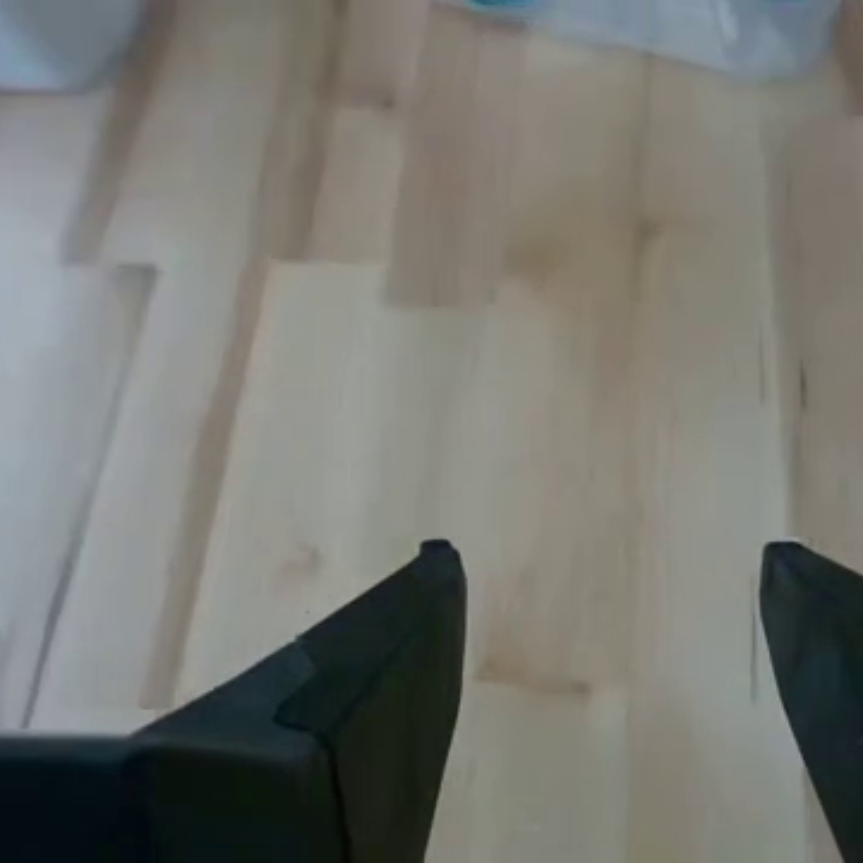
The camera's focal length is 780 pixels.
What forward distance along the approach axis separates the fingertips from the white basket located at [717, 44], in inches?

9.3 in.

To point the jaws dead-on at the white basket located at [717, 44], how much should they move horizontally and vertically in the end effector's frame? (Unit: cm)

5.5 cm to the right, 9.7 cm up.

